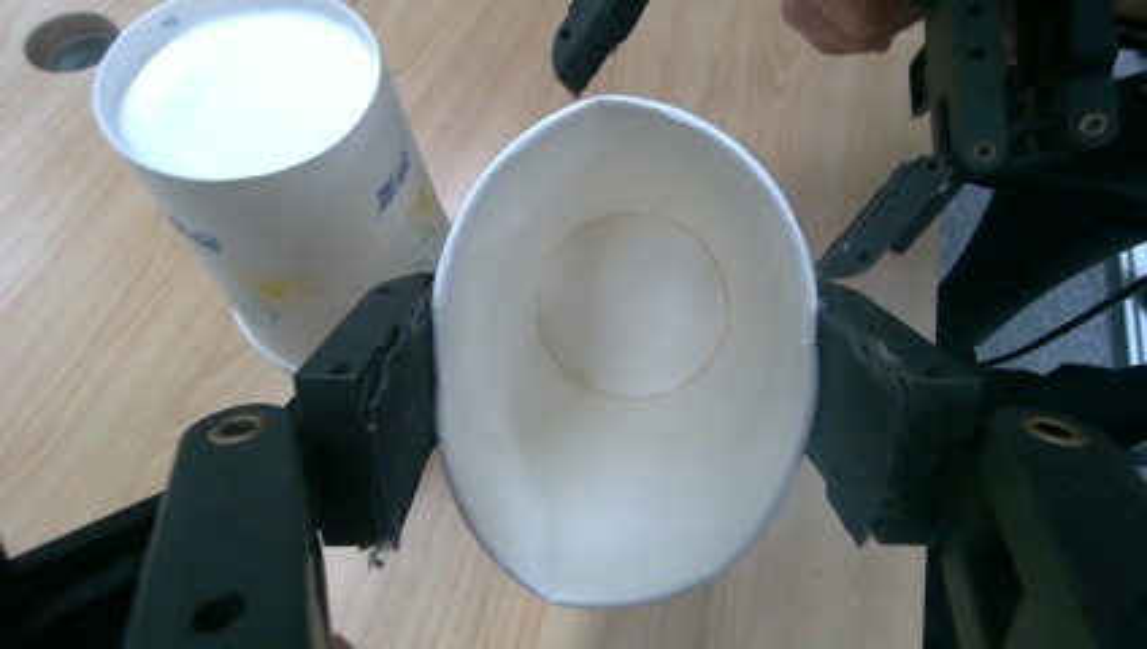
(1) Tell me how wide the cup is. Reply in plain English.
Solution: Somewhere near 6.1 cm.
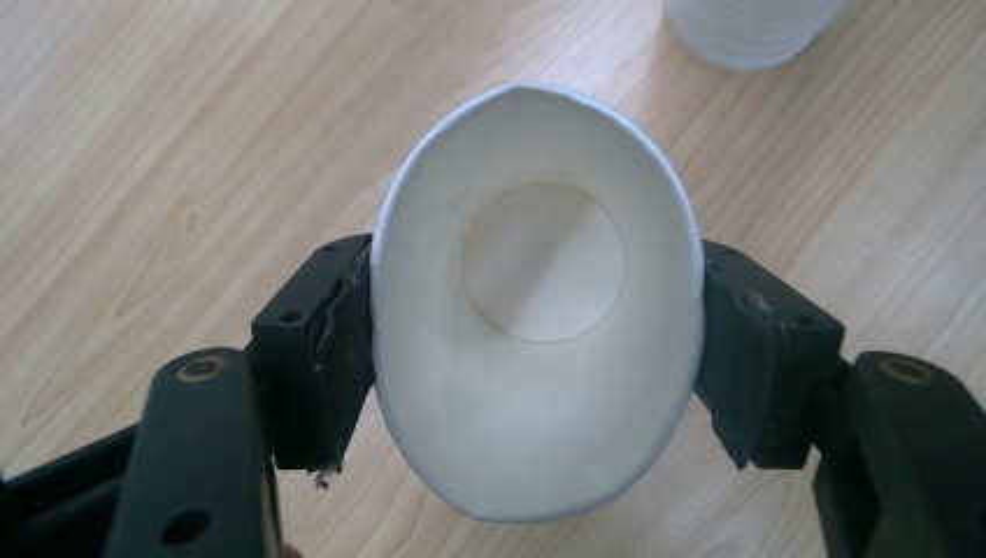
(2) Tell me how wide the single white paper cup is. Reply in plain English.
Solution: Somewhere near 6.1 cm.
